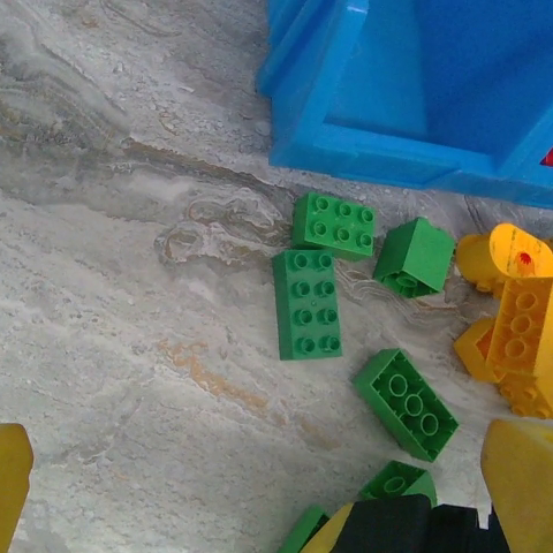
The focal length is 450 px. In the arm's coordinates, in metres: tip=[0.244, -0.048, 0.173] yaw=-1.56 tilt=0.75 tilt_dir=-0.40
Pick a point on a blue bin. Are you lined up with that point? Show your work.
Blue bin: at (447, 95)
Where the gripper would land if it went straight down: (150, 407)
Error right in the image ~ 0.193 m
Error up in the image ~ 0.211 m
Image right, in the arm's axes = (cos(yaw), sin(yaw)) = (cos(-1.56), sin(-1.56)) = (0.011, -1.000)
Image up, in the arm's axes = (-sin(yaw), cos(yaw)) = (1.000, 0.011)
Move = error right * image right + error up * image up = 0.193 * (0.011, -1.000) + 0.211 * (1.000, 0.011) = (0.213, -0.191) m
New position = tip + move = (0.244, -0.048) + (0.213, -0.191) = (0.457, -0.239) m
Distance to move = sqrt(0.213**2 + (-0.191)**2) = 0.286 m
Lined up (within 0.02 m)? 0.286 >= 0.02, so no
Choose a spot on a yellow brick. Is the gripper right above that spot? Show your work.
Yellow brick: at (545, 396)
Where the gripper would land if it went straight down: (150, 407)
Error right in the image ~ 0.252 m
Error up in the image ~ 0.002 m
Image right, in the arm's axes = (cos(yaw), sin(yaw)) = (cos(-1.56), sin(-1.56)) = (0.011, -1.000)
Image up, in the arm's axes = (-sin(yaw), cos(yaw)) = (1.000, 0.011)
Move = error right * image right + error up * image up = 0.252 * (0.011, -1.000) + 0.002 * (1.000, 0.011) = (0.005, -0.252) m
New position = tip + move = (0.244, -0.048) + (0.005, -0.252) = (0.249, -0.300) m
Distance to move = sqrt(0.005**2 + (-0.252)**2) = 0.252 m
Lined up (within 0.02 m)? 0.252 >= 0.02, so no
